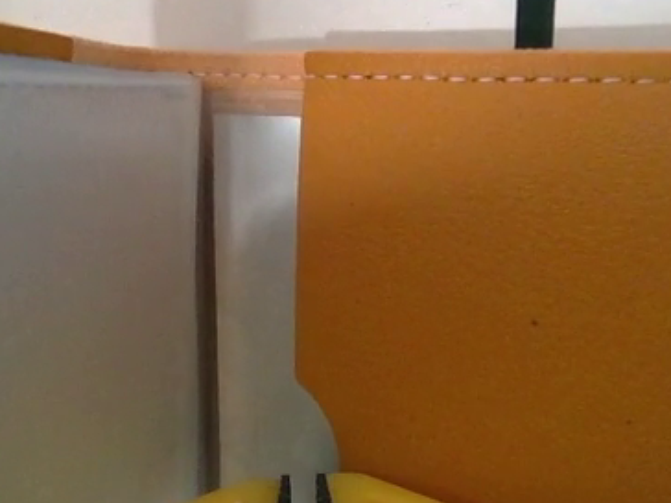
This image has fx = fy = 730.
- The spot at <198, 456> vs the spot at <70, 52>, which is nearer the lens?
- The spot at <70, 52>.
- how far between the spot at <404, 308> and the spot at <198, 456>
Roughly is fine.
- 4cm.
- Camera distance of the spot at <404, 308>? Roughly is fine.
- 8cm.
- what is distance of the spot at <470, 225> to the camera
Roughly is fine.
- 8cm.
